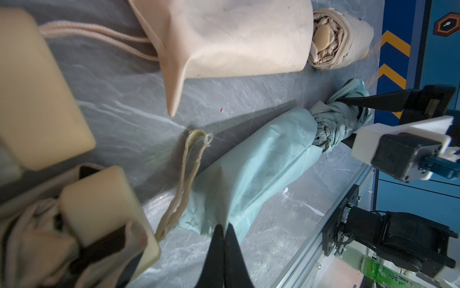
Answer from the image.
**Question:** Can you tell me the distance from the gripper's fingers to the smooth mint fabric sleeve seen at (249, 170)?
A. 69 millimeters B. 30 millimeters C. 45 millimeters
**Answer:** C

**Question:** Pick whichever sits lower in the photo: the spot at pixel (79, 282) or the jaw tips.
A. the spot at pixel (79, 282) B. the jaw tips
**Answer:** A

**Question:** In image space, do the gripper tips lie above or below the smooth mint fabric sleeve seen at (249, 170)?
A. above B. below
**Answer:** B

